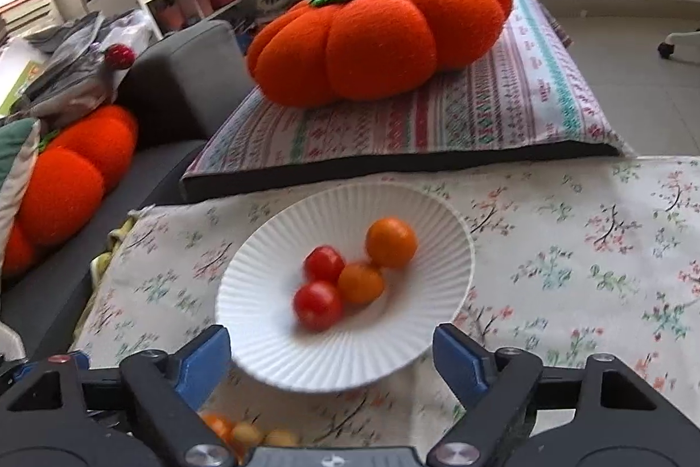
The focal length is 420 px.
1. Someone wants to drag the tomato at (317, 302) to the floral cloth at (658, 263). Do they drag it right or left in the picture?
Right.
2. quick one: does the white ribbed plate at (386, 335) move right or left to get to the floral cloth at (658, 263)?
Right.
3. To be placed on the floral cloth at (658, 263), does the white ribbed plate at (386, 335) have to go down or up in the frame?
Up.
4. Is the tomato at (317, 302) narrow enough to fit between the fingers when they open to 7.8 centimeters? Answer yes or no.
Yes.
